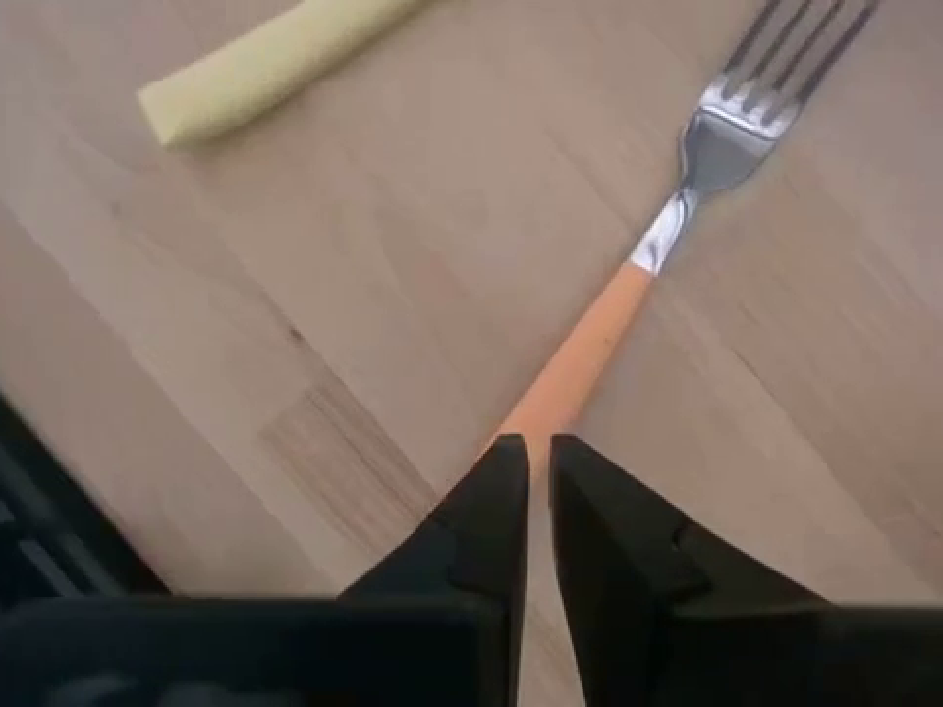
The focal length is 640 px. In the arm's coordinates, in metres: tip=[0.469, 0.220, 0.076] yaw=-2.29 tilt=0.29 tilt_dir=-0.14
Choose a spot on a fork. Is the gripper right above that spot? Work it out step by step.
Fork: pixel (755, 99)
Where the gripper would land: (555, 389)
Error right in the picture ≈ 0.051 m
Error up in the picture ≈ 0.080 m
Picture right, in the arm's axes = (cos(yaw), sin(yaw)) = (cos(-2.29), sin(-2.29)) = (-0.659, -0.752)
Picture up, in the arm's axes = (-sin(yaw), cos(yaw)) = (0.752, -0.659)
Move = error right × picture right + error up × picture up = 0.051 × (-0.659, -0.752) + 0.080 × (0.752, -0.659) = (0.027, -0.091) m
New position = tip + move = (0.469, 0.220) + (0.027, -0.091) = (0.496, 0.129) m
Distance to move = √(0.027² + (-0.091)²) = 0.095 m
Lined up (within 0.02 m)? 0.095 ≥ 0.02, so no
